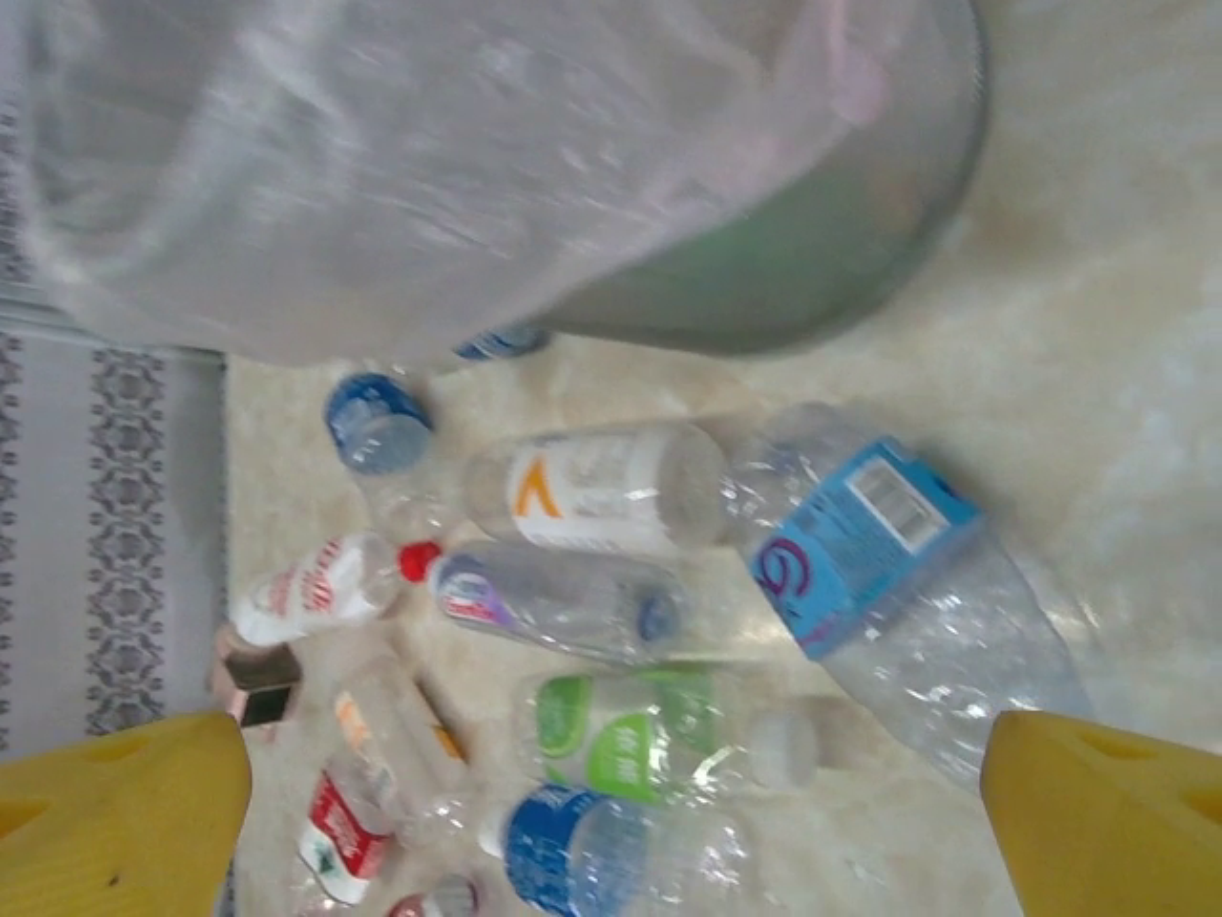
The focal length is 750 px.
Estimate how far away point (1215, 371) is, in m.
0.259
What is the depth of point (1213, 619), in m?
0.255
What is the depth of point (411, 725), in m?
0.508
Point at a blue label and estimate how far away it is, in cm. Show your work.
Position in the image: (884, 514)
Edges: (778, 611), (932, 471)
Size in the image = √((932 − 778)² + (611 − 471)²) = 208 px
Actual size ≈ 8.4 cm
Distance = focal length × actual size ÷ size in the image = 750 × 8.4 ÷ 208 = 30.3 cm
